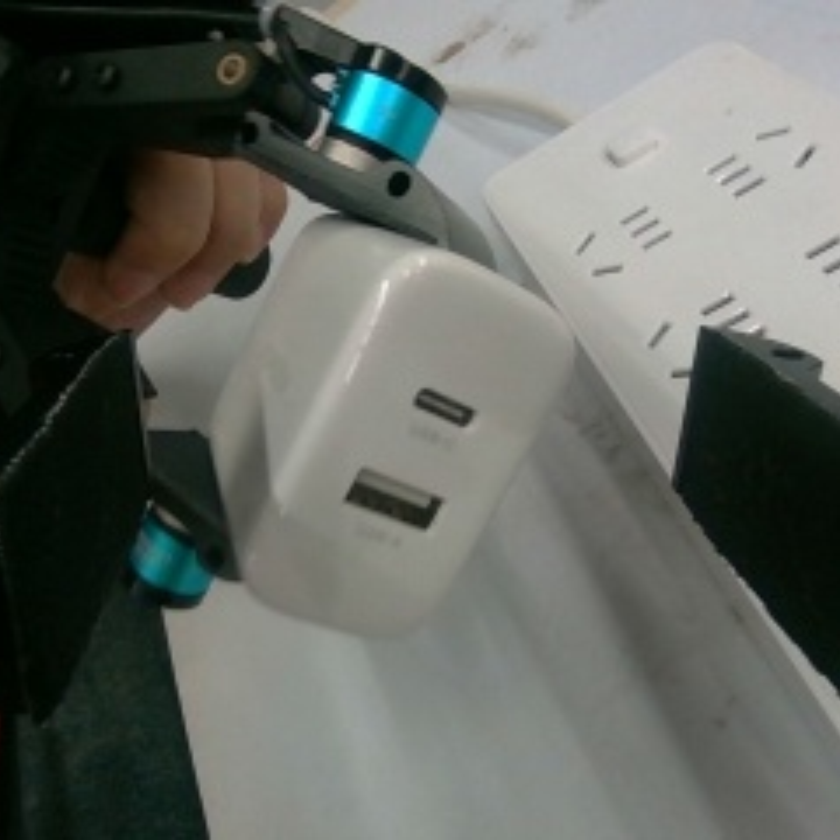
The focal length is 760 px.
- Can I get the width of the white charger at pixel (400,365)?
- 51mm
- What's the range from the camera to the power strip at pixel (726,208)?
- 190mm
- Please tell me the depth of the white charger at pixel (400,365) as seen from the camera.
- 109mm
